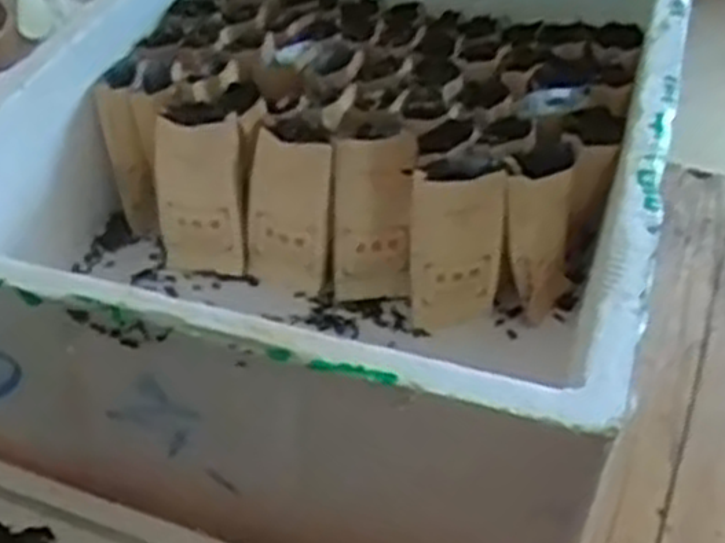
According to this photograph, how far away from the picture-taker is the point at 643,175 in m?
0.569

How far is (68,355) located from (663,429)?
0.367m

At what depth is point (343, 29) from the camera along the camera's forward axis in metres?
0.736

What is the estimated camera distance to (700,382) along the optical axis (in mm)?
688

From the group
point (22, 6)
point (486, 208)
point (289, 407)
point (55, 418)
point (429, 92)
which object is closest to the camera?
point (289, 407)

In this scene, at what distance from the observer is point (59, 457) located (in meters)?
0.527

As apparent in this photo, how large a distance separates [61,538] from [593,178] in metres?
0.391

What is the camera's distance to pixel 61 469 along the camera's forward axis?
20.88 inches

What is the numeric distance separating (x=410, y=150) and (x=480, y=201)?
51 millimetres

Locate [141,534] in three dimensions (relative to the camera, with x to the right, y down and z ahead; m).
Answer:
(-0.105, 0.124, 0.497)

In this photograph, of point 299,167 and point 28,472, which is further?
point 299,167

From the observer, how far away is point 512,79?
2.322ft

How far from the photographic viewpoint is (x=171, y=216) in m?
0.677

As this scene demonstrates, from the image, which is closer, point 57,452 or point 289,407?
point 289,407

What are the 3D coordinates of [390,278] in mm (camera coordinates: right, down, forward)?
(17, 5, 685)

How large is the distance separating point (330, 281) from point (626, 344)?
258 mm

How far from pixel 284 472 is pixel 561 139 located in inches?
10.72

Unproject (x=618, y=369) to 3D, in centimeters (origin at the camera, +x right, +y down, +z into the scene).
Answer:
(10.6, 4.1, 44.8)

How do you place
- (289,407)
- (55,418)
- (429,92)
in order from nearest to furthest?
(289,407) → (55,418) → (429,92)

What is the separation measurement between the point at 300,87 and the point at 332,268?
11.8 cm

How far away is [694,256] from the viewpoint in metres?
0.788

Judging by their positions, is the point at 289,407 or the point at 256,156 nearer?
the point at 289,407

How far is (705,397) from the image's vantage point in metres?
0.679
